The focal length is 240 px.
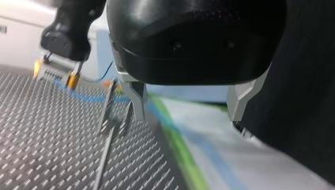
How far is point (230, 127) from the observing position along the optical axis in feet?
2.52

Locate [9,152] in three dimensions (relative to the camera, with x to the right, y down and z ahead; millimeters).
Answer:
(-227, 70, 339)

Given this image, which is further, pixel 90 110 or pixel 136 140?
pixel 90 110

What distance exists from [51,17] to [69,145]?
31.39 inches

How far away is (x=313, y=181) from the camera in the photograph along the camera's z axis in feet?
1.89

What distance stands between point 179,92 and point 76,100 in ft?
1.30

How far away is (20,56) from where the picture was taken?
996 millimetres

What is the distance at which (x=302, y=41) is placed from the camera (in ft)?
2.17

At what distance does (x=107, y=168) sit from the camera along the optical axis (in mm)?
374

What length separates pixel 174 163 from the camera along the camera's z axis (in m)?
0.44

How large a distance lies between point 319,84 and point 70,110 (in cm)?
62.0

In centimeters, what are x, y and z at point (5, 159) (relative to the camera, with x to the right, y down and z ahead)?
(-22.6, 7.8, 32.9)

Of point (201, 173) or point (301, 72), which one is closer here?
point (201, 173)

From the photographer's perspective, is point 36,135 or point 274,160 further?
point 274,160

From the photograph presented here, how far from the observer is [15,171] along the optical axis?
1.029 feet

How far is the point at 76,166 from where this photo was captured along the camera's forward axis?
359 mm

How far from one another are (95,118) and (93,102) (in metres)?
0.08

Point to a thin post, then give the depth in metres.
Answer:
(106, 108), 0.248 metres
